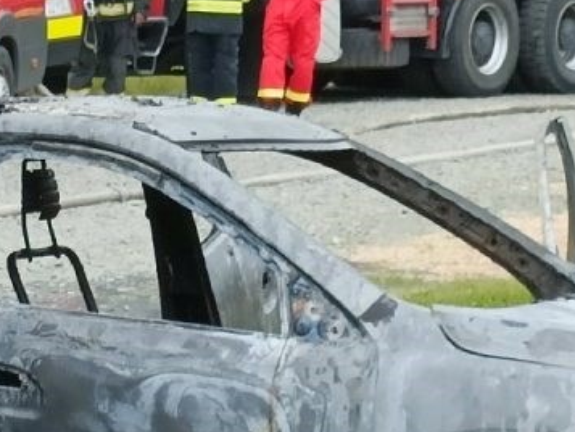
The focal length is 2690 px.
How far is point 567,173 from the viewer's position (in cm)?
723

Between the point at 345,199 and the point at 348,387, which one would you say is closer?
the point at 348,387

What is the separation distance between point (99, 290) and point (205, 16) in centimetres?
1210

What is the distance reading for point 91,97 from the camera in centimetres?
696

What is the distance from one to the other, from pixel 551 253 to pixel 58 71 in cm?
1380

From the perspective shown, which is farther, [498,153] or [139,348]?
[498,153]

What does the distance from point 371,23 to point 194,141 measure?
55.4 ft

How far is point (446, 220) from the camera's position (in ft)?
22.9

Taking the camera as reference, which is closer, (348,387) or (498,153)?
(348,387)

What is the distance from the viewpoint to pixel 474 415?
19.9 feet

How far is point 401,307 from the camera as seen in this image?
20.4 ft

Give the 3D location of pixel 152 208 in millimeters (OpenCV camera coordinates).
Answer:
(-354, -19, 7050)

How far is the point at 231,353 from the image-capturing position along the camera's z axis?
6.17 metres

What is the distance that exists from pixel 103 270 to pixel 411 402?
4.72ft

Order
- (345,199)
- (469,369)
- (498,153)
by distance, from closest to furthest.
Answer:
(469,369)
(345,199)
(498,153)

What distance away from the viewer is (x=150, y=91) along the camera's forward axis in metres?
23.8

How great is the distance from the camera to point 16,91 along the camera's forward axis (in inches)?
742

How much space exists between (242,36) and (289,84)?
0.65 metres

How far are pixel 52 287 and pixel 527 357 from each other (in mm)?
1311

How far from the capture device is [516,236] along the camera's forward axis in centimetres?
704

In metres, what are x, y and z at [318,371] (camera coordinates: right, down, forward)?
(0.07, 0.35, 6.13)

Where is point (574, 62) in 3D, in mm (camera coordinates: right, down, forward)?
(2685, -1441, 25552)

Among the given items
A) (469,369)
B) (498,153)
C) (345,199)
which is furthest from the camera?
(498,153)
